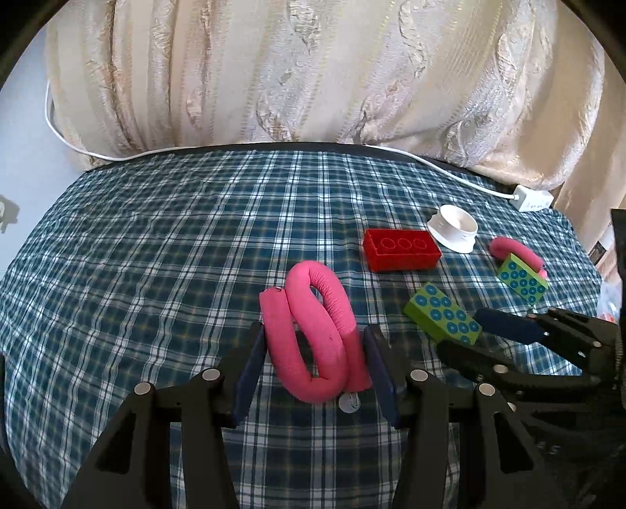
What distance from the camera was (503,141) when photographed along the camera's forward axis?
33.2 centimetres

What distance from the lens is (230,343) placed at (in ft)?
0.485

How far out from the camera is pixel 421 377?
0.075 meters

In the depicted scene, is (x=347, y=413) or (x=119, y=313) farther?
(x=119, y=313)

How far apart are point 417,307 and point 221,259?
0.532ft

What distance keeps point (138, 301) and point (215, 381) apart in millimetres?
142

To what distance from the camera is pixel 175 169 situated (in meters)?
0.312

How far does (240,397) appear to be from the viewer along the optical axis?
72 millimetres

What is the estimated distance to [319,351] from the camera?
107mm

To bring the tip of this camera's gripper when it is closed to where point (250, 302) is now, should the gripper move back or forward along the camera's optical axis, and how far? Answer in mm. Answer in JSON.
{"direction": "forward", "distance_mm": 41}

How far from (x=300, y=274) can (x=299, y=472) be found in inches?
4.53

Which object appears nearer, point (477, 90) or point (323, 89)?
point (477, 90)

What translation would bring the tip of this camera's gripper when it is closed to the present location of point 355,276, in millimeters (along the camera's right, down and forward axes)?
(34, -26, 63)

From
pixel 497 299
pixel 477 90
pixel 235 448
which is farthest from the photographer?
pixel 477 90

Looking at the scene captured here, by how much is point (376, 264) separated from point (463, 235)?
0.117 metres

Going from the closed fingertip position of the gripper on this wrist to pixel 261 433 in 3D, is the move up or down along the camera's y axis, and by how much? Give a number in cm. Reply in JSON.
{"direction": "down", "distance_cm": 6.1}

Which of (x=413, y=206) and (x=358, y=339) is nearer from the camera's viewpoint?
(x=358, y=339)

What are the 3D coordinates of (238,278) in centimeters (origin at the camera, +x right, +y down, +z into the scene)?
(-6.0, 1.0, 18.5)

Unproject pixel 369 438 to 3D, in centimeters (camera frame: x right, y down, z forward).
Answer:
(3.2, 10.0, 11.1)

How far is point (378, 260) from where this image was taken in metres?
0.185

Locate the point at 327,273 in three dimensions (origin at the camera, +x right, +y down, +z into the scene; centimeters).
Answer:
(0.7, 0.4, 13.7)

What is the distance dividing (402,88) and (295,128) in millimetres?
196

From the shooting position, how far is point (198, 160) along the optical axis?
334 mm

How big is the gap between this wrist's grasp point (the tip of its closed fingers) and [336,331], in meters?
0.020

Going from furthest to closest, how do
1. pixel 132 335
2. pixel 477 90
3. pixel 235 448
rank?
pixel 477 90 → pixel 132 335 → pixel 235 448

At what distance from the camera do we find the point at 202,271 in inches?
7.35

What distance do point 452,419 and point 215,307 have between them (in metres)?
0.161
